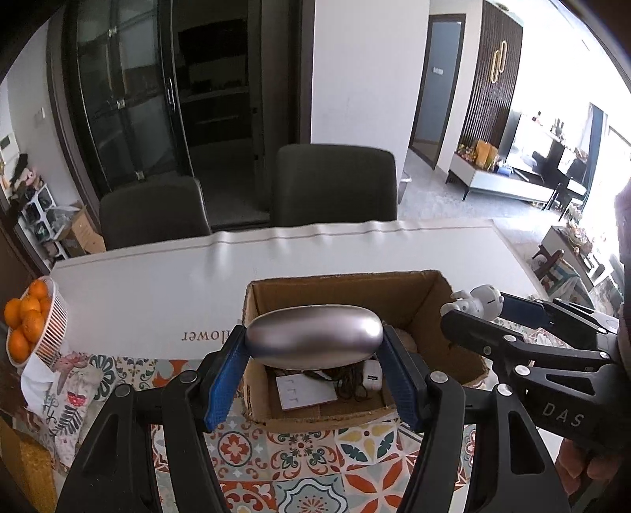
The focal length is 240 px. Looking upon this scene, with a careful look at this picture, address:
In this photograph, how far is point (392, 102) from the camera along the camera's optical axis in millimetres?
1040

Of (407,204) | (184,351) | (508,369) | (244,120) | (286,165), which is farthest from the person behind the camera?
(244,120)

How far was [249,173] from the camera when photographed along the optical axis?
219.9 centimetres

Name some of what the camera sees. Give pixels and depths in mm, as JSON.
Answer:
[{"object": "figurine", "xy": [475, 301], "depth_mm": 130}, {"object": "white charger", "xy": [373, 375], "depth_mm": 286}, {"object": "white card", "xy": [306, 391], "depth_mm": 292}, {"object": "silver oval case", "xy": [314, 339], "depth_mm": 94}, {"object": "patterned tile cloth", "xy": [300, 454], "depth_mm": 255}, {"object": "white cover", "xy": [158, 284], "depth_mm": 432}]

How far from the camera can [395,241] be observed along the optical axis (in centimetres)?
53.7

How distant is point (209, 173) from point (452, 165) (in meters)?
2.617

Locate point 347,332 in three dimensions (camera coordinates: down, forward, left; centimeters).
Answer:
(2.7, 9.7, -1.4)

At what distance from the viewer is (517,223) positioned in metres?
2.002

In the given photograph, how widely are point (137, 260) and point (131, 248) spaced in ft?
0.220

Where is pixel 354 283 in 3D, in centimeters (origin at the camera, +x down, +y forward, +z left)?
(1.7, 26.8, -4.7)

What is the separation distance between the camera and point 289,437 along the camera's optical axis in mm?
271

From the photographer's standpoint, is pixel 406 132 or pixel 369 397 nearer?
pixel 369 397

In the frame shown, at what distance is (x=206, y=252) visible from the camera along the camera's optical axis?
19.53 inches

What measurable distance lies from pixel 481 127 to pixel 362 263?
267.7 cm

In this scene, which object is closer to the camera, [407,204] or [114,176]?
[114,176]

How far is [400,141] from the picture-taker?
1236 millimetres

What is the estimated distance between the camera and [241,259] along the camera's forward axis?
0.485 metres

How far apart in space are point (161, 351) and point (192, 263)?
20.4cm
